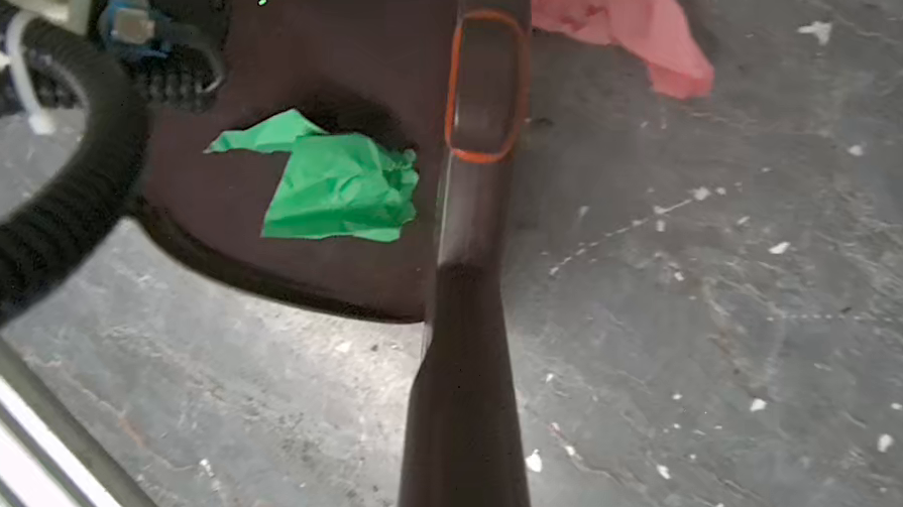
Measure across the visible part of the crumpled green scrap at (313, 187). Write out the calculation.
Real size ≈ 4.4 cm
Edge pixels: (312, 240), (315, 125)
Size in pixels = √((315 − 312)² + (240 − 125)²) = 115 px
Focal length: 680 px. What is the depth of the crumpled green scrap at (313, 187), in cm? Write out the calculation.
Depth = focal length × real size / size in pixels = 680 × 4.4 / 115 = 26.0 cm
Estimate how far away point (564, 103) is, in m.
0.282
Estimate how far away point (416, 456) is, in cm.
10.9
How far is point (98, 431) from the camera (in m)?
0.335
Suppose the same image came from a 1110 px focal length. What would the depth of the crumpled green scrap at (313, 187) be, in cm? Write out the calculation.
Depth = focal length × real size / size in pixels = 1110 × 4.4 / 115 = 42.5 cm
